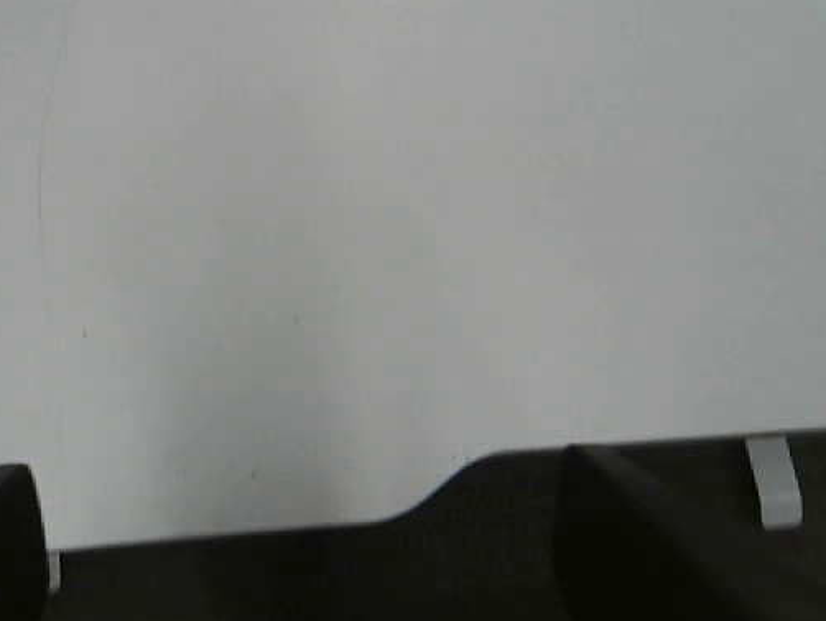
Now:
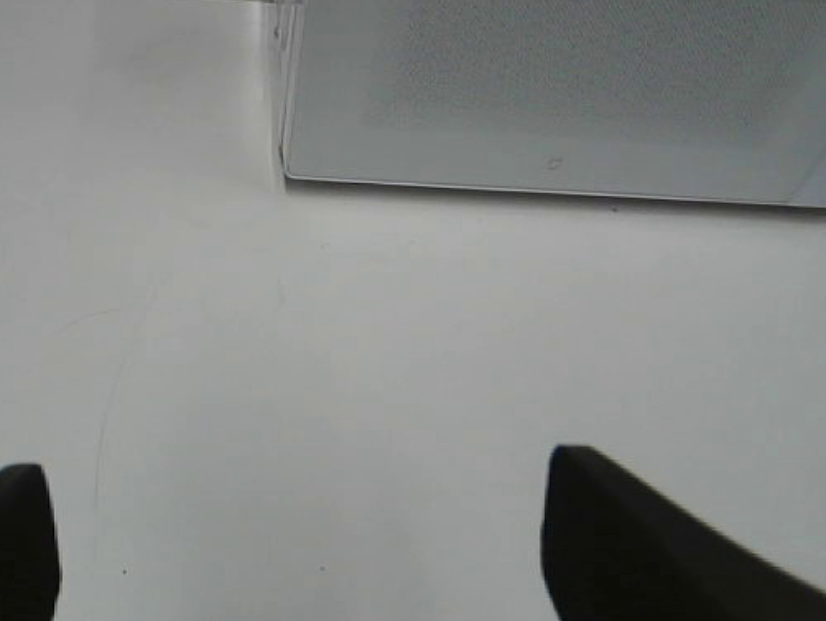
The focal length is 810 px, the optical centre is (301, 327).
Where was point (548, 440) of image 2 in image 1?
[549, 160]
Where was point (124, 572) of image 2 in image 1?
[81, 332]
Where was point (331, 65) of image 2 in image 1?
out of view
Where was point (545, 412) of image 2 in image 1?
[548, 125]
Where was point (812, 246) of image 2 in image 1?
out of view
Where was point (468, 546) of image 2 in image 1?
[453, 285]
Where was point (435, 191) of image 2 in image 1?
out of view
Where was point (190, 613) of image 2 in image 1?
[156, 372]
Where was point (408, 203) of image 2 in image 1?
out of view
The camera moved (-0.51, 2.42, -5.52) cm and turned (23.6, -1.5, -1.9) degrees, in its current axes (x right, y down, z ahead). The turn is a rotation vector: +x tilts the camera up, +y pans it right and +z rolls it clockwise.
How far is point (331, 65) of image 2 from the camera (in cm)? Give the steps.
Match in image 1: out of view, so can't triangulate
Estimated depth ≈ 46.4 cm
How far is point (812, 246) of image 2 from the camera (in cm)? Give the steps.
Match in image 1: out of view, so can't triangulate
Estimated depth ≈ 54.5 cm
